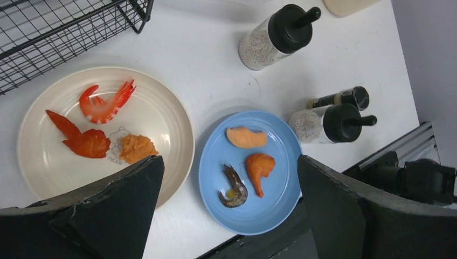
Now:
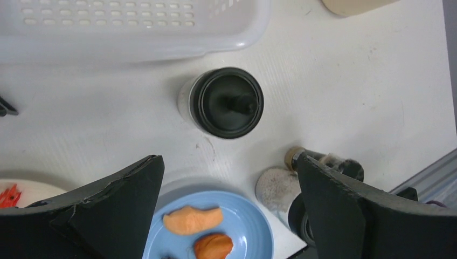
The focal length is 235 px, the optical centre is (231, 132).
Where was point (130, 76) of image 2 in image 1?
[210, 25]
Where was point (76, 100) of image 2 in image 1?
[175, 33]
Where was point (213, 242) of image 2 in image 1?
[261, 157]
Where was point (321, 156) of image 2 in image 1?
[337, 92]
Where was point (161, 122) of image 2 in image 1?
[227, 61]
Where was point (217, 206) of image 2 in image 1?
[263, 131]
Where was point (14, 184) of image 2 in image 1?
[132, 80]
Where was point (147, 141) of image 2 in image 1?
[217, 72]
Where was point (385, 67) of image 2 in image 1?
[366, 56]
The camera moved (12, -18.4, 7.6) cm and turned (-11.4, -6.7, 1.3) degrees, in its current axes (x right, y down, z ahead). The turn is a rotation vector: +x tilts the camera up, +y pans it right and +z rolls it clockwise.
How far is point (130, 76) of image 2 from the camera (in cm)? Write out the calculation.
Match in image 1: (210, 25)
Lens distortion: small
Corrected for the turn = (210, 25) rotated by (11.4, 6.7, -1.3) degrees = (233, -37)
Disparity in y = -37 - 76 = -113 px
Pixels from centre = -37 - 132 = -169 px
Depth = (focal length × move down - pixels from centre × move ahead) / disparity = (235 × (-18.4) - (-169) × 7.6) / (-113) = (-4324 - (-1284.4)) / (-113) = -3039.6 / (-113) = 26.9 cm
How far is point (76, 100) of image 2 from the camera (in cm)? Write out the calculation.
Match in image 1: (175, 33)
Lens distortion: small
Corrected for the turn = (175, 33) rotated by (11.4, 6.7, -1.3) degrees = (196, -24)
Disparity in y = -24 - 100 = -124 px
Pixels from centre = -24 - 132 = -156 px
Depth = (focal length × move down - pixels from centre × move ahead) / disparity = (235 × (-18.4) - (-156) × 7.6) / (-124) = (-4324 - (-1185.6)) / (-124) = -3138.4 / (-124) = 25.3 cm
